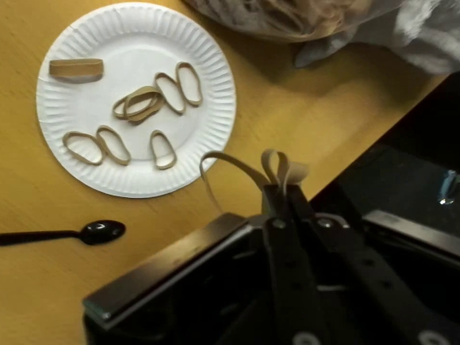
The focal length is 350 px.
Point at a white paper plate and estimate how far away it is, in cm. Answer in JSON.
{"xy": [132, 187], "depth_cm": 44.4}
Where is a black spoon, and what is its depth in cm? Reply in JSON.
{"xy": [101, 232], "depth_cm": 45.3}
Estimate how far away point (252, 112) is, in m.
0.463
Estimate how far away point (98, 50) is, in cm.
38.6
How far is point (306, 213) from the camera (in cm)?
13.9
